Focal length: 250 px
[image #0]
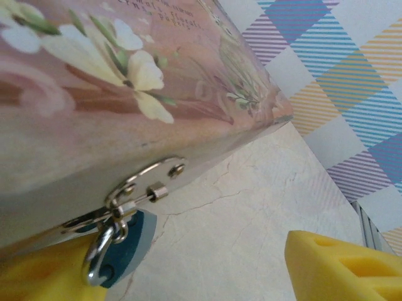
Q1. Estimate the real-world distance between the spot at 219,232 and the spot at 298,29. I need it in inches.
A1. 19 inches

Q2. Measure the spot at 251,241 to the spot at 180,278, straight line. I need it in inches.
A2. 3 inches

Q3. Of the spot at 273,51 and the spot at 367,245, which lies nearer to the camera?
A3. the spot at 367,245

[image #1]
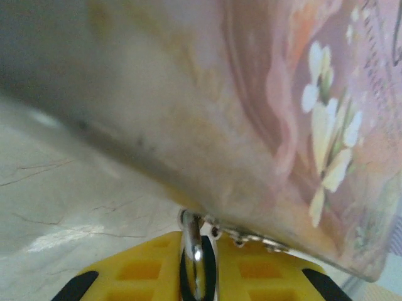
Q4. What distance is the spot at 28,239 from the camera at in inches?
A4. 4 inches

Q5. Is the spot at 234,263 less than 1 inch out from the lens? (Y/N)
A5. N

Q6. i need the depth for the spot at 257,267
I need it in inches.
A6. 3 inches

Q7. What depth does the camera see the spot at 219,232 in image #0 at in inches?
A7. 7 inches

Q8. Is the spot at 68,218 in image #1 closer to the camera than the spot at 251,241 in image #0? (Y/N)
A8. Y

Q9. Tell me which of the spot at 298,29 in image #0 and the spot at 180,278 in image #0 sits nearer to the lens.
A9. the spot at 180,278 in image #0

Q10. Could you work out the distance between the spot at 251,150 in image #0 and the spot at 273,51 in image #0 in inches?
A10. 13 inches

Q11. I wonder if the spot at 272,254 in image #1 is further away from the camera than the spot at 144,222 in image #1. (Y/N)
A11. N

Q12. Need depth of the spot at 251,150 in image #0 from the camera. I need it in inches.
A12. 11 inches

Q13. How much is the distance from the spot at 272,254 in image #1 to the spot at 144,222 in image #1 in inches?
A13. 3 inches

